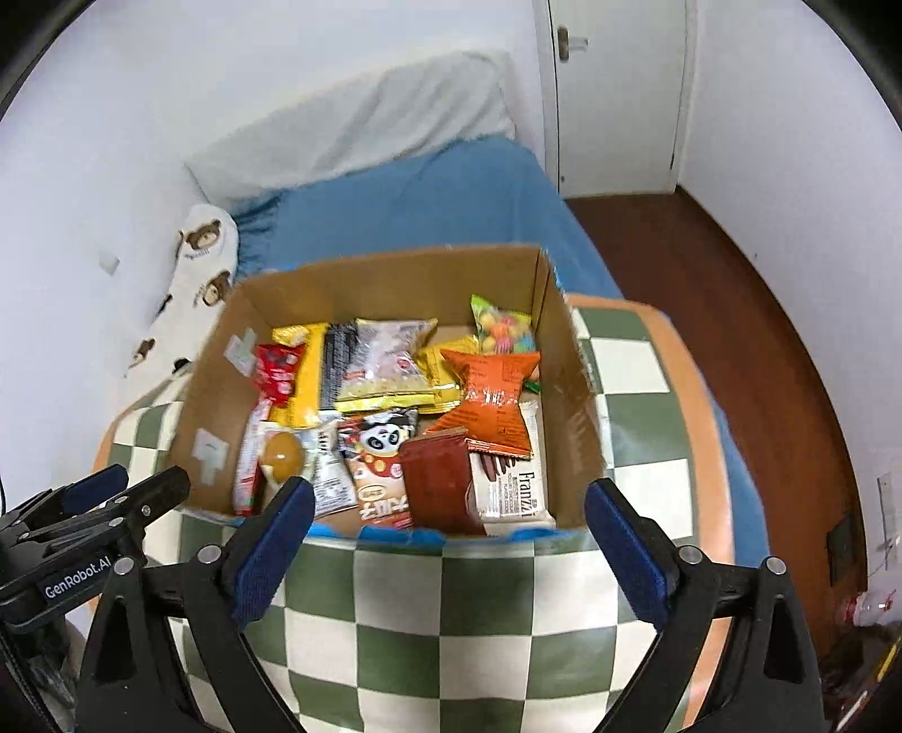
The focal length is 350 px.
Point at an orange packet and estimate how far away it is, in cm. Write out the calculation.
Pixel: (496, 395)
Edge pixels: (480, 449), (488, 354)
Size in the image = sqrt((488 - 480)^2 + (449 - 354)^2) = 95 px
Physical size: about 7.4 cm
Distance = focal length * physical size / size in the image = 350 * 7.4 / 95 = 27.3 cm
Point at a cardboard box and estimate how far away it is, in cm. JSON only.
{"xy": [389, 271], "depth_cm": 32.4}
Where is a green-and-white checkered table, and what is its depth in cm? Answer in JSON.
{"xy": [451, 609], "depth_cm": 25.1}
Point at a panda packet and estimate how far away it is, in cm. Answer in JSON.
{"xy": [378, 463], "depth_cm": 29.2}
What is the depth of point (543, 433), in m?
0.287
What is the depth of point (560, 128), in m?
1.320
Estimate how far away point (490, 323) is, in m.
0.336
